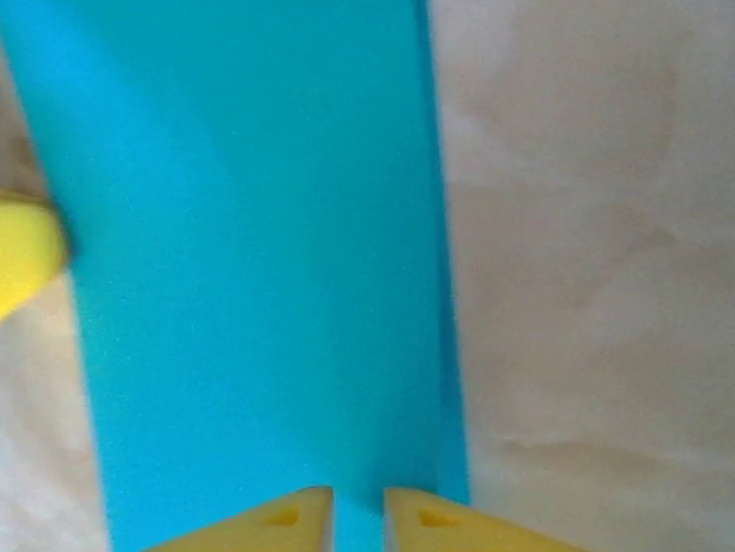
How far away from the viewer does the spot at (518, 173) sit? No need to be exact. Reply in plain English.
The camera is separated from the spot at (518, 173) by 78 mm.

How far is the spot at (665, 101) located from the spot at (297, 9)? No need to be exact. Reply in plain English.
The distance separating the spot at (665, 101) and the spot at (297, 9) is roughly 50 mm.

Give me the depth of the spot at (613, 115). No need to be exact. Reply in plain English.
The spot at (613, 115) sits 70 mm from the camera.

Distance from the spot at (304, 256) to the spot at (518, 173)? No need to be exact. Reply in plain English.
The estimated distance from the spot at (304, 256) to the spot at (518, 173) is 37 mm.

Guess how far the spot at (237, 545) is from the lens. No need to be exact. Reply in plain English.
Measured from the camera, the spot at (237, 545) is 70 mm away.

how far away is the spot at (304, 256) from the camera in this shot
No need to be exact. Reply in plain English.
As far as I can tell, the spot at (304, 256) is 98 mm from the camera.

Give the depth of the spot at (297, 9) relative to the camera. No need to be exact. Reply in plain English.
From the viewpoint of this photo, the spot at (297, 9) is 86 mm away.

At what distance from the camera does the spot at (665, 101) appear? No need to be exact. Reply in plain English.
The spot at (665, 101) appears at a camera distance of 67 mm.

